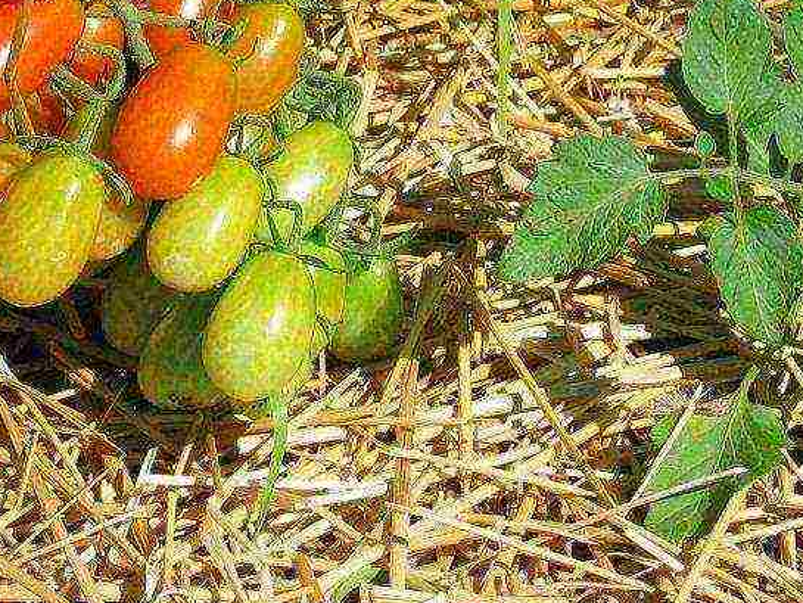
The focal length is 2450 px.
The green tomato at [261, 326] measures 24 millimetres across.
To fit around the serrated leaf at [584, 210], the fingers should spread 30 millimetres.
